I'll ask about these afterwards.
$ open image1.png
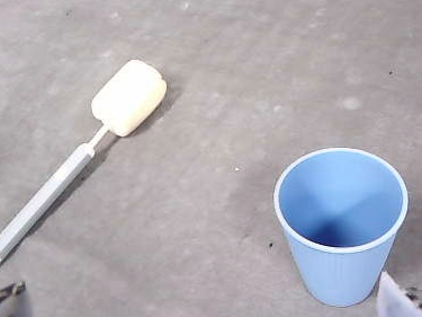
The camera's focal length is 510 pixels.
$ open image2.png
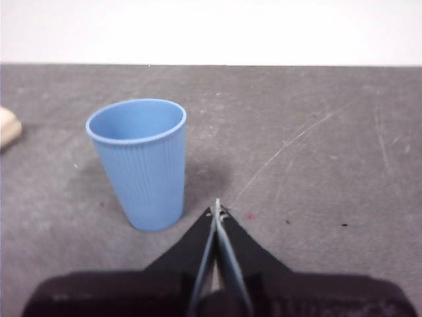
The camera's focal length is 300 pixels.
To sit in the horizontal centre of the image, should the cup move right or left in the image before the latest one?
left
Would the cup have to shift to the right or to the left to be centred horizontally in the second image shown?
right
